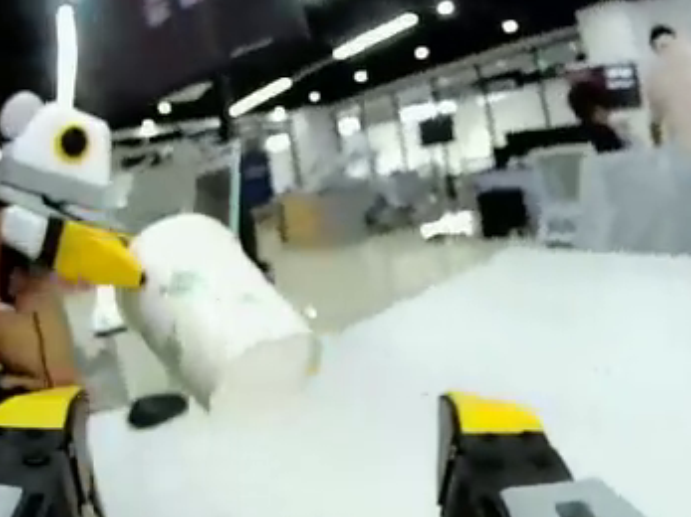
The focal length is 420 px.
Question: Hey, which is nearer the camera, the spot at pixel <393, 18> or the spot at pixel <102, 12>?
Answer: Pretty sure it's the spot at pixel <102, 12>.

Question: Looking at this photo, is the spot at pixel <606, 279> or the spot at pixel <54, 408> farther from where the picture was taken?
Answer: It's the spot at pixel <606, 279>.

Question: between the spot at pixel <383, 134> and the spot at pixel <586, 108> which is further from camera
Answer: My answer is the spot at pixel <383, 134>.

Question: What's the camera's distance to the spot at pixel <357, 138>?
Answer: Somewhere near 5.79 metres.

